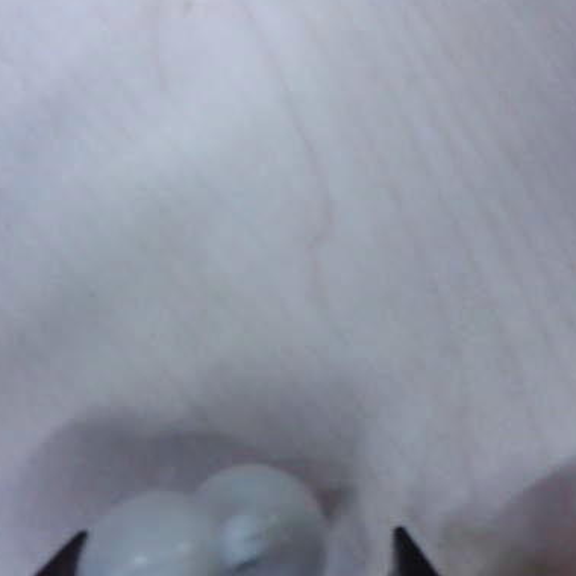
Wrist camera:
Distance between end-effector fingertips and the doll near (206, 563)?
About 0.9 centimetres.

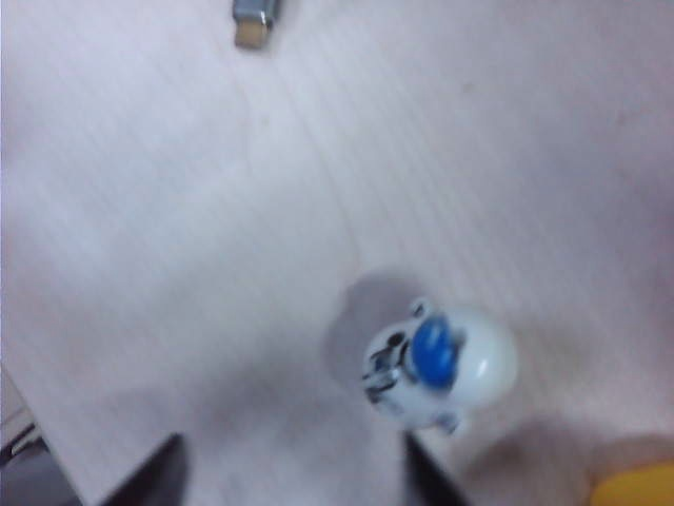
Distance between end-effector fingertips and the doll near (443, 363)?
About 3.3 centimetres.

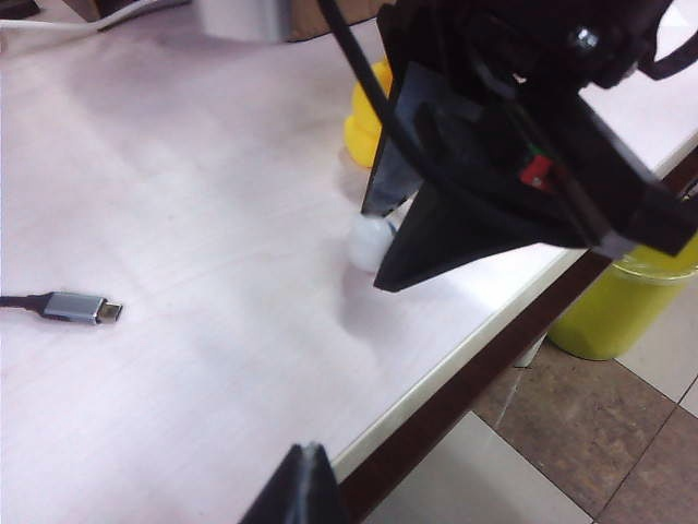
Distance between end-effector fingertips and the duck near (365, 121)?
About 18.1 centimetres.

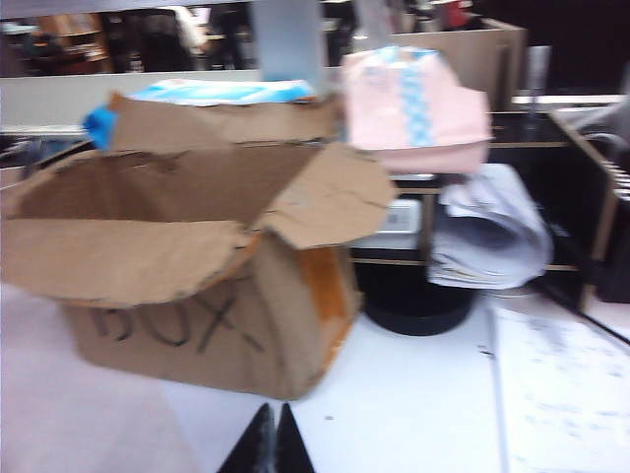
Distance between end-effector fingertips and the box near (188, 266)?
About 12.8 centimetres.

